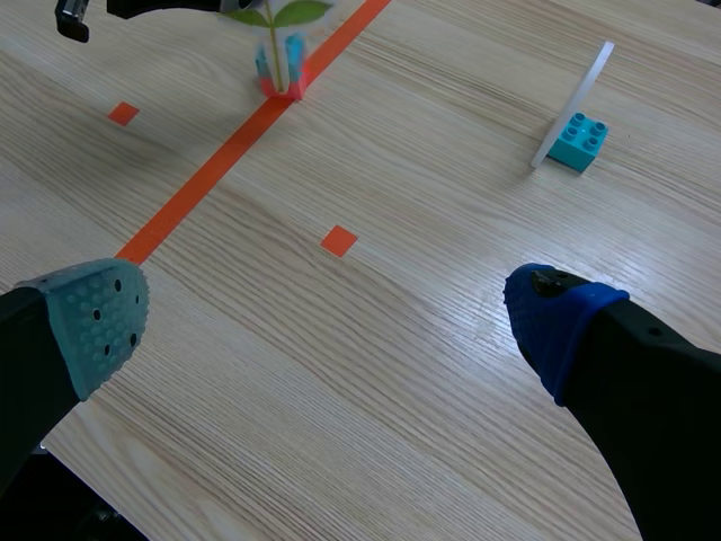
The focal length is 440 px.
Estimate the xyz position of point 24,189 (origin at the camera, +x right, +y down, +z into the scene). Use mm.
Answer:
(-265, -61, 335)

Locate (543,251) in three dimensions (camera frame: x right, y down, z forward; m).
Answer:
(0.126, -0.012, 0.314)

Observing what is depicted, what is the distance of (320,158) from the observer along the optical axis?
0.348 metres

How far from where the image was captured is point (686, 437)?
0.064 meters

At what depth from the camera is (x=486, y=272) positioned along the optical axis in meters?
0.308

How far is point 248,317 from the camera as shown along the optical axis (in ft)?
0.965

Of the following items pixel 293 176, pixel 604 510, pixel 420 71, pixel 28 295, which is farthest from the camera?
pixel 420 71

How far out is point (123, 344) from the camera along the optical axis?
0.331 ft

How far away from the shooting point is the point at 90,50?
0.398 meters

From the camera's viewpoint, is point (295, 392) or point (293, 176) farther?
point (293, 176)

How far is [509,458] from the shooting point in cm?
25.8

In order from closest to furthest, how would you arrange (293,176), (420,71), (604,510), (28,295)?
(28,295)
(604,510)
(293,176)
(420,71)

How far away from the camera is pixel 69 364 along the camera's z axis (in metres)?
0.086

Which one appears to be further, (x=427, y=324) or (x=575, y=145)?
(x=575, y=145)

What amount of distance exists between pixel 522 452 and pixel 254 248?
0.720ft

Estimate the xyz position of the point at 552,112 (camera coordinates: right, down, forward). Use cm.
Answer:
(15.6, -13.2, 36.9)

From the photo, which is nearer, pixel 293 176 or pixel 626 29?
pixel 293 176

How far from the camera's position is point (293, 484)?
25.2cm

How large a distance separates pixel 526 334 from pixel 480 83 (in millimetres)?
335

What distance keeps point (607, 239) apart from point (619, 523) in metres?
0.184

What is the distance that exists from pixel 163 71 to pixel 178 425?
11.96 inches

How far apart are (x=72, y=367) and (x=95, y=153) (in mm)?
327

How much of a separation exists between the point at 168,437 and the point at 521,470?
210mm
